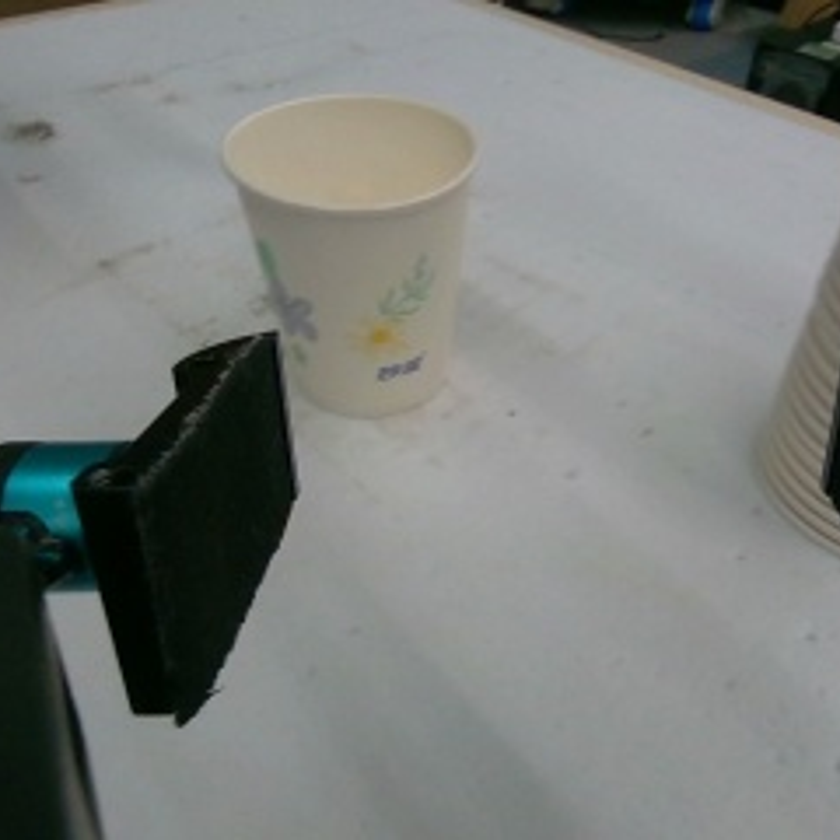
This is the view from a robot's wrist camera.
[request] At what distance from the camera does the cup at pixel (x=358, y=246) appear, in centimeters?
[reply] About 20.1cm
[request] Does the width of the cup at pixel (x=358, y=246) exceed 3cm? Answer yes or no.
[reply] Yes
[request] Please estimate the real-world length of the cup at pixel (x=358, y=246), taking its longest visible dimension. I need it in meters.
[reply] About 0.099m
